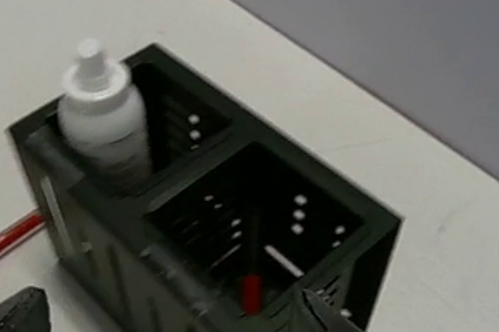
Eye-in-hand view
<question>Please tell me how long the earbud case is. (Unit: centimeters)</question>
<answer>Not found.</answer>
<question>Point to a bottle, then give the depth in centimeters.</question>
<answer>[103, 115], 32.9 centimetres</answer>
